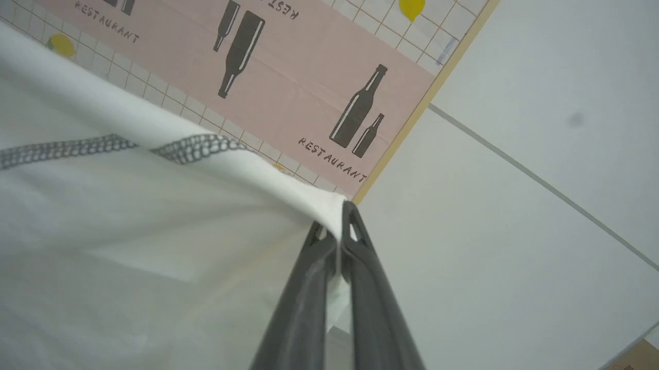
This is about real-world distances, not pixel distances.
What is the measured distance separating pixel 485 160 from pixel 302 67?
1.725 feet

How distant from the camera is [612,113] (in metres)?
0.614

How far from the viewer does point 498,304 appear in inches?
32.19

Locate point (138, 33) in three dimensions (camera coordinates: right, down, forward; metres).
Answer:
(-0.410, -0.322, 0.522)

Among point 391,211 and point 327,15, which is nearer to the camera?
point 327,15

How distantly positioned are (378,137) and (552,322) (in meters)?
0.900

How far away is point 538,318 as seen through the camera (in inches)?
32.45

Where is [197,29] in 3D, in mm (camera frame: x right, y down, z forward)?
(-275, -322, 515)

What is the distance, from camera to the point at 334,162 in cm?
57.5

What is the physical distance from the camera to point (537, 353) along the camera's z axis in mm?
867

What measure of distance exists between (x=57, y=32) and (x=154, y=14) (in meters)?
0.248

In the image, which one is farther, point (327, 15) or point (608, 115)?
point (608, 115)

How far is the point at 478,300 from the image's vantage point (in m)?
0.818

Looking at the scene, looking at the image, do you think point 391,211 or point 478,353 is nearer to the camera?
point 391,211

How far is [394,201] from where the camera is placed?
73.5 centimetres

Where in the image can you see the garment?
(128, 221)

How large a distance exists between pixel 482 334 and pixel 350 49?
0.986 metres

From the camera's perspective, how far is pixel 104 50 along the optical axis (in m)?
0.536
